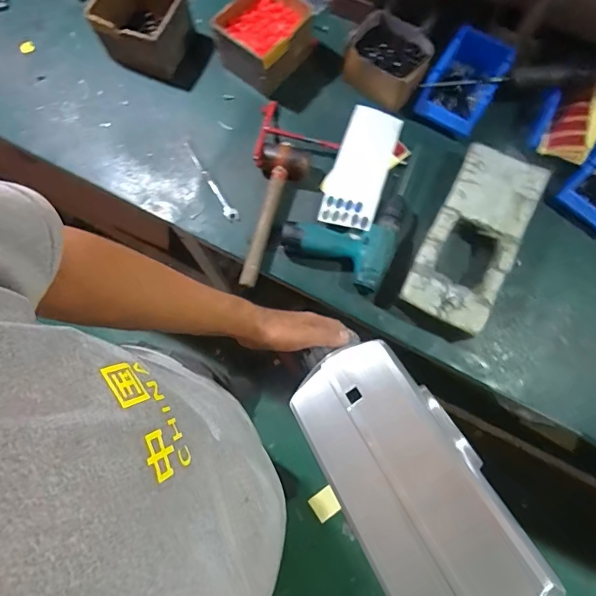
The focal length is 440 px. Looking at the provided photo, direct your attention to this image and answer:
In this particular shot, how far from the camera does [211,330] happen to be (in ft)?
1.661

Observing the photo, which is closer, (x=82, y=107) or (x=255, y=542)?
(x=255, y=542)

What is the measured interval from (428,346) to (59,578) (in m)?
0.695

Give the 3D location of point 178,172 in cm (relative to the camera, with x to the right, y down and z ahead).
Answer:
(-23.0, -24.2, 84.5)

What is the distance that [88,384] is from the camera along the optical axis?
22.3 centimetres

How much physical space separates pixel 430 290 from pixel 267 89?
0.537 meters

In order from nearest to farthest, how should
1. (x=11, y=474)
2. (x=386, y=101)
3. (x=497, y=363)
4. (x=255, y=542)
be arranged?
(x=11, y=474) → (x=255, y=542) → (x=497, y=363) → (x=386, y=101)

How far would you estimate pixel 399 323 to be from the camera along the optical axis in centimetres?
79.0

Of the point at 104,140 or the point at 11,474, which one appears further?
the point at 104,140

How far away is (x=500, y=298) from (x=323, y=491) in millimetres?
878

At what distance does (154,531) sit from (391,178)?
73.0 centimetres

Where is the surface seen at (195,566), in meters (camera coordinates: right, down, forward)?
(-0.054, 0.142, 0.235)

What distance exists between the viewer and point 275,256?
0.782 metres

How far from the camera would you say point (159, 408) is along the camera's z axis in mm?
257

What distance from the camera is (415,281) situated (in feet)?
2.367

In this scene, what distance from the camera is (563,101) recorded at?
0.817 m

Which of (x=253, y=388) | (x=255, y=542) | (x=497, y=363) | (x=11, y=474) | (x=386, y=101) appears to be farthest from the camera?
(x=253, y=388)

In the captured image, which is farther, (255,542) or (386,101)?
(386,101)

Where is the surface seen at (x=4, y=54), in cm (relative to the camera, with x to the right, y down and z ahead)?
(-61.9, -51.4, 92.4)

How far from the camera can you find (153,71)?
882 millimetres

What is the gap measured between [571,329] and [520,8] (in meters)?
0.641

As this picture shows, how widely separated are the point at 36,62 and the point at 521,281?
3.529 feet

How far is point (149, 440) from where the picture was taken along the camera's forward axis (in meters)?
0.233
